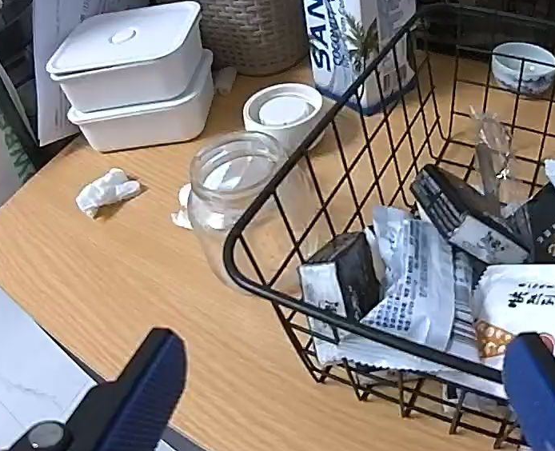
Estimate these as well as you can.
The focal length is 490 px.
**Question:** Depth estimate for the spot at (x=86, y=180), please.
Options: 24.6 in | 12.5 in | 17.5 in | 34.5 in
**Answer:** 17.5 in

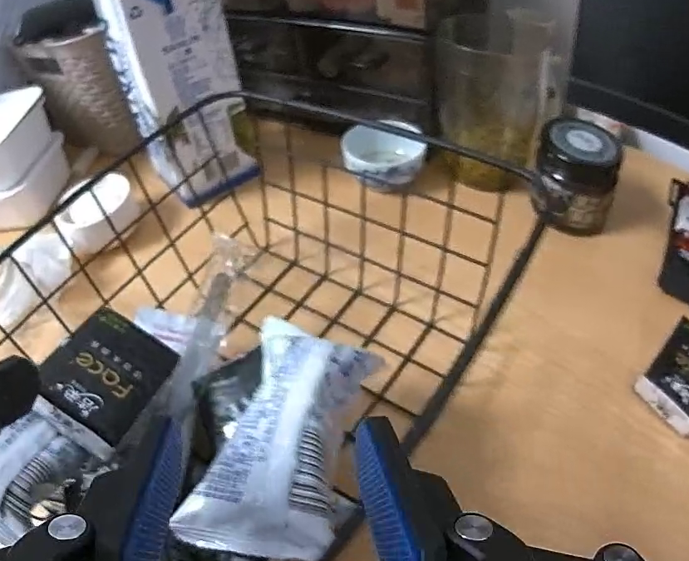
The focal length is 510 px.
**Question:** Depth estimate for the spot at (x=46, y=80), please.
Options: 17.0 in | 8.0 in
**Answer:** 17.0 in

